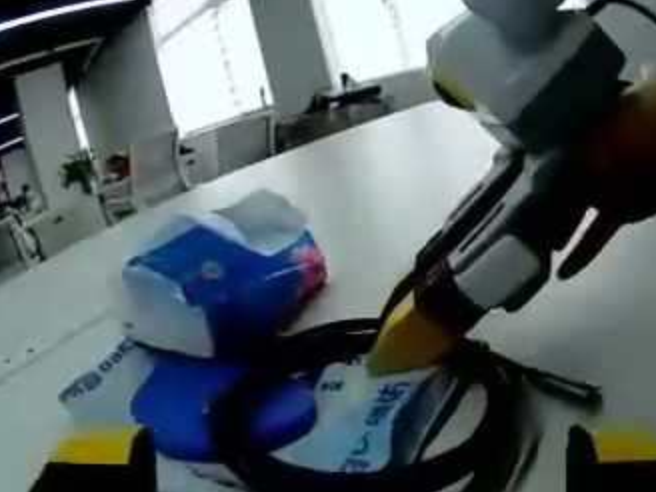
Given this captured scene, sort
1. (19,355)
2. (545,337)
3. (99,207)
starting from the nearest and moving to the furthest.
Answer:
(545,337) → (19,355) → (99,207)

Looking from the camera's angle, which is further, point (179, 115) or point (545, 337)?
point (179, 115)

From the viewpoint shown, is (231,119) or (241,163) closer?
(241,163)

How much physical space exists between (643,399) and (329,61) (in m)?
2.753

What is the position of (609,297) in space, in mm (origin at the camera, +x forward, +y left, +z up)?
(210, -165, -32)

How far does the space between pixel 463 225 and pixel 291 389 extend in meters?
0.113

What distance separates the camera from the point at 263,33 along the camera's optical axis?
9.307 feet

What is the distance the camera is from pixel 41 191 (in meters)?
4.322

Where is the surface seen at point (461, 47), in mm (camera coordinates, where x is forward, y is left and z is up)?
(150, -52, 80)

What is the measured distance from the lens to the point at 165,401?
0.668 feet

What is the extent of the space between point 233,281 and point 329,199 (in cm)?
35.5

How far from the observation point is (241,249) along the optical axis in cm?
26.9

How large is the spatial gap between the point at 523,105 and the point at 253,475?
0.168 meters

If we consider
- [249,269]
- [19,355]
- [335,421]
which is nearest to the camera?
[335,421]

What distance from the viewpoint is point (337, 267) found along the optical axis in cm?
36.6

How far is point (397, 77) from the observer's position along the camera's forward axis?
232.1 centimetres

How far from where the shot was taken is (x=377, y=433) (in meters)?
0.158

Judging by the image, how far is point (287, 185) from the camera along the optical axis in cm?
77.3

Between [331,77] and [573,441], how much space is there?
2.766m

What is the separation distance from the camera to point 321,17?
2502 millimetres

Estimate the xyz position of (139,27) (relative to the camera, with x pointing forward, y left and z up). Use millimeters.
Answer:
(3918, 2168, 2389)

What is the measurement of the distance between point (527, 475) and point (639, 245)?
0.209 metres

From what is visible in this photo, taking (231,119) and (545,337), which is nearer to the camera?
(545,337)
